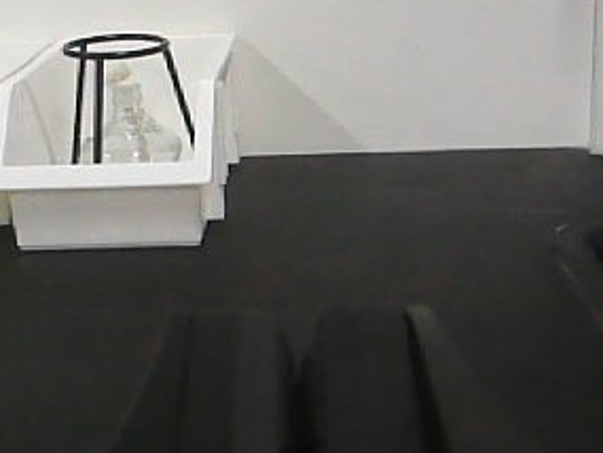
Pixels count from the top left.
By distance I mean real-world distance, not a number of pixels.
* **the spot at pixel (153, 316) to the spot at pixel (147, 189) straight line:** 107 mm.
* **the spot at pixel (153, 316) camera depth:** 642 mm.
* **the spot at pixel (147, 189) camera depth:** 713 mm.
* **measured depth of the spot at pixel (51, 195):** 723 mm.
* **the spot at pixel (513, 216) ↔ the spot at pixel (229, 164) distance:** 265 mm.
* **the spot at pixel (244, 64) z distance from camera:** 922 mm.
